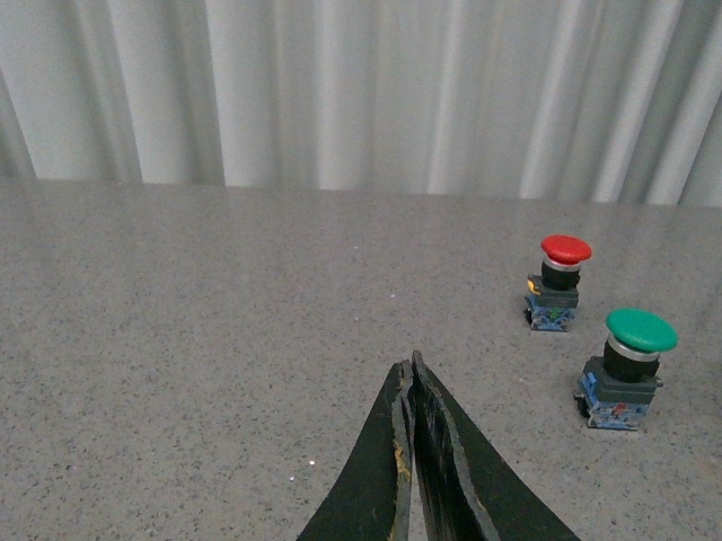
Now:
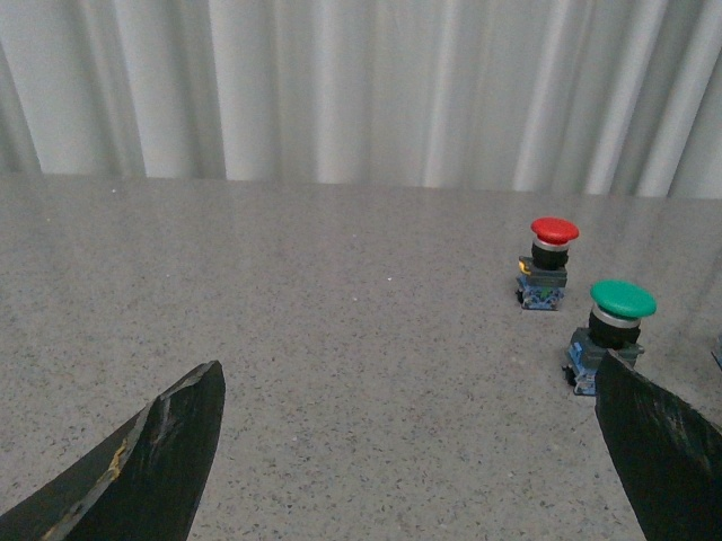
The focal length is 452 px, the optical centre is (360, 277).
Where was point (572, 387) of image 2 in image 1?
[585, 419]
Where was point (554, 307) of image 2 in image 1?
[564, 328]
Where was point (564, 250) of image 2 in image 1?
[576, 270]
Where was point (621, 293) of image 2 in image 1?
[639, 324]
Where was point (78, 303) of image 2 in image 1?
[68, 323]
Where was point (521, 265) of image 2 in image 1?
[530, 284]
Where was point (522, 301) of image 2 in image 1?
[531, 321]
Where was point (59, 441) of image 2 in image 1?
[42, 480]
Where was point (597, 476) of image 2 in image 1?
[614, 522]
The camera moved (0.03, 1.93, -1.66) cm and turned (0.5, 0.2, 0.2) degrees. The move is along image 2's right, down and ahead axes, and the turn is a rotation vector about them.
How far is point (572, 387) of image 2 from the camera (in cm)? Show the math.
Same point in image 1: (585, 419)
Lens distortion: small
Corrected for the turn = (585, 419) rotated by (-0.5, -0.2, -0.2) degrees = (584, 422)
Parallax in y = 422 - 387 = 35 px
Pixels from centre = 422 - 277 = 145 px
Depth = (focal length * move down - pixels from centre * move ahead) / parallax = (452 * 1.93 - 145 * (-1.66)) / 35 = (872.36 - (-240.7)) / 35 = 1113.06 / 35 = 31.8 cm
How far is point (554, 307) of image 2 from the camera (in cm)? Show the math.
Same point in image 1: (564, 328)
Lens distortion: small
Corrected for the turn = (564, 328) rotated by (-0.5, -0.2, -0.2) degrees = (562, 331)
Parallax in y = 331 - 307 = 24 px
Pixels from centre = 331 - 277 = 54 px
Depth = (focal length * move down - pixels from centre * move ahead) / parallax = (452 * 1.93 - 54 * (-1.66)) / 24 = (872.36 - (-89.64)) / 24 = 962 / 24 = 40.1 cm
